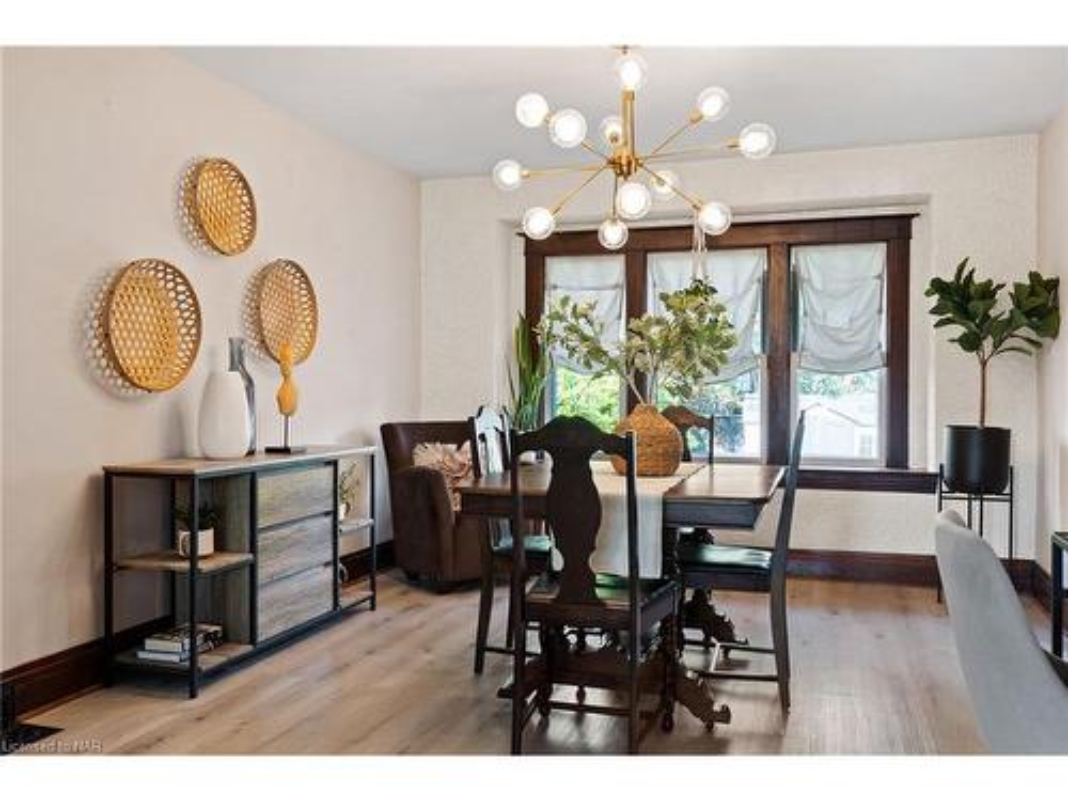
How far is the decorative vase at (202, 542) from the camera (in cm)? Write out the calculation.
Opposite edges: (176, 542), (214, 542)
Real span: about 14.7 cm
Apparent span = 214 - 176 = 38 px
Focal length: about 880 px
Depth = focal length * real span / apparent span = 880 * 14.7 / 38 = 340.4 cm
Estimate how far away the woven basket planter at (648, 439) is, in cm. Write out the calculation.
Opposite edges: (647, 403), (647, 476)
Real span: about 27.3 cm
Apparent span = 476 - 403 = 73 px
Depth = focal length * real span / apparent span = 880 * 27.3 / 73 = 329.1 cm
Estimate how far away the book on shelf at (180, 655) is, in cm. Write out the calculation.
Opposite edges: (136, 651), (215, 649)
Real span: about 29.2 cm
Apparent span = sqrt((215 - 136)^2 + (651 - 649)^2) = 79 px
Depth = focal length * real span / apparent span = 880 * 29.2 / 79 = 325.3 cm
